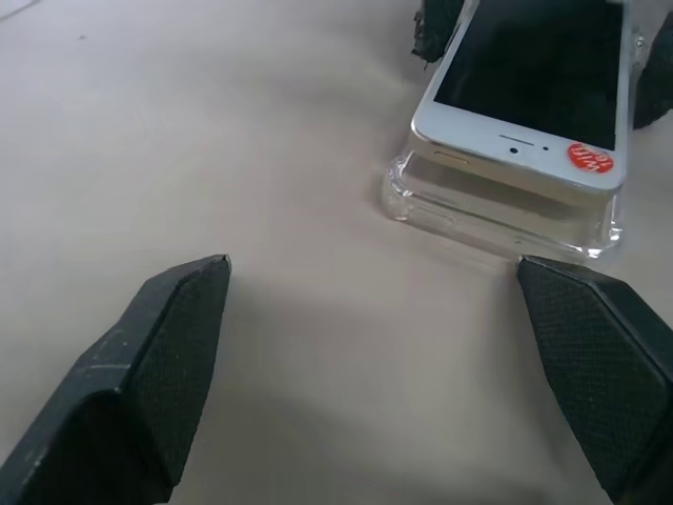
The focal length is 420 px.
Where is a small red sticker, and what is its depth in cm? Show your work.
Location: (590, 160)
Endpoints: (568, 151), (611, 168)
Size in pixels = √((611 − 568)² + (168 − 151)²) = 46 px
Real size ≈ 1.1 cm
Distance from the camera = focal length × real size / size in pixels = 420 × 1.1 / 46 = 10.0 cm
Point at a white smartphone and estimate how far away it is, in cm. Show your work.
Location: (524, 105)
Endpoints: (427, 90), (627, 104)
Size in pixels = √((627 − 427)² + (104 − 90)²) = 200 px
Real size ≈ 5.5 cm
Distance from the camera = focal length × real size / size in pixels = 420 × 5.5 / 200 = 11.6 cm
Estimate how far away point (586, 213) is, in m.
0.108
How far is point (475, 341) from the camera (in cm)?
9.6
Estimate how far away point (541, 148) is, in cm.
10.3
